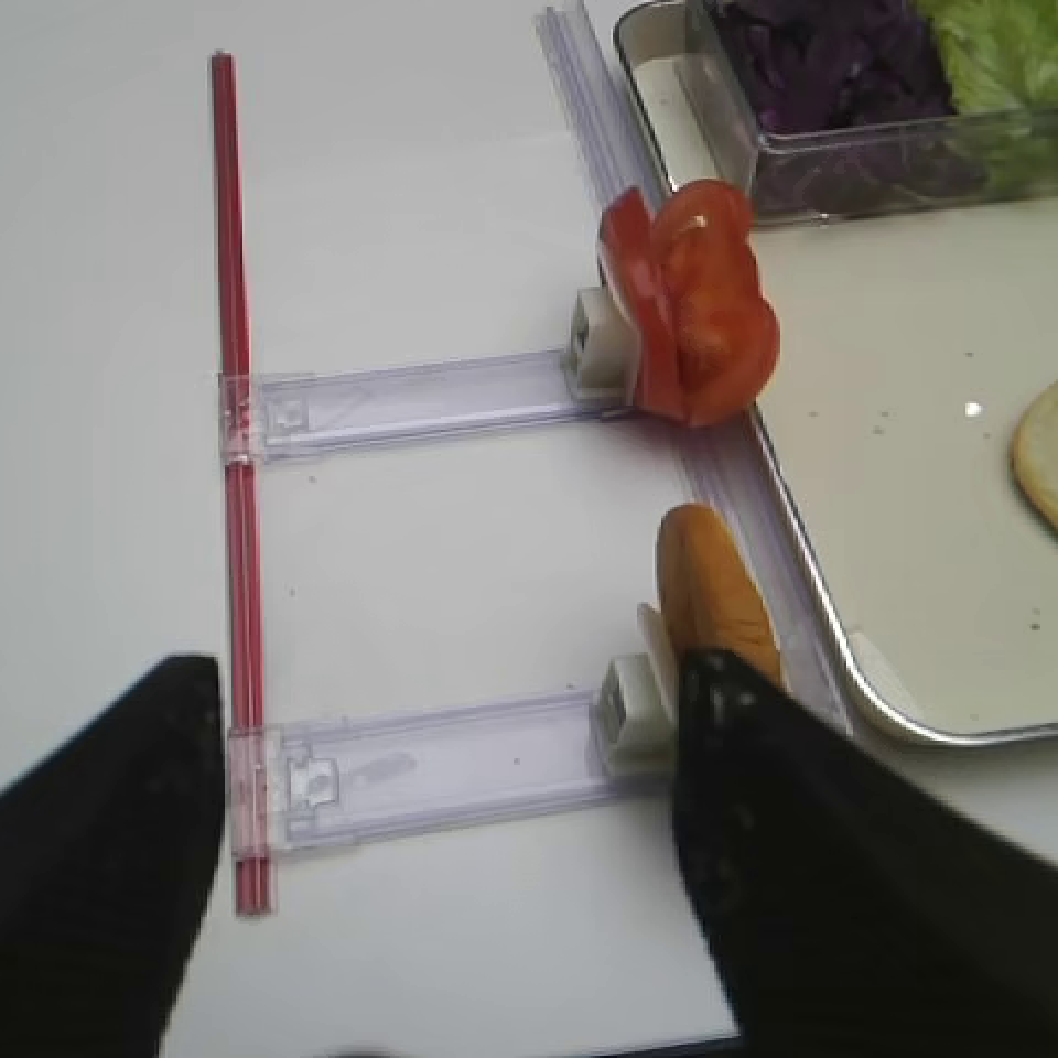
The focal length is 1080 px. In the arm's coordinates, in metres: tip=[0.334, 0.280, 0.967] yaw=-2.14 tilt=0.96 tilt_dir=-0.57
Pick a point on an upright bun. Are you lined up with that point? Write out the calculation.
Upright bun: pixel (717, 607)
Spot straight below the gripper: (439, 1011)
Error right in the picture ≈ 0.067 m
Error up in the picture ≈ 0.074 m
Picture right, in the arm's axes = (cos(yaw), sin(yaw)) = (cos(-2.14), sin(-2.14)) = (-0.539, -0.842)
Picture up, in the arm's axes = (-sin(yaw), cos(yaw)) = (0.842, -0.539)
Move = error right × picture right + error up × picture up = 0.067 × (-0.539, -0.842) + 0.074 × (0.842, -0.539) = (0.026, -0.096) m
Goal = tip + move = (0.334, 0.280) + (0.026, -0.096) = (0.360, 0.184) m
Distance to move = √(0.026² + (-0.096)²) = 0.099 m
Lined up (within 0.02 m)? 0.099 ≥ 0.02, so no
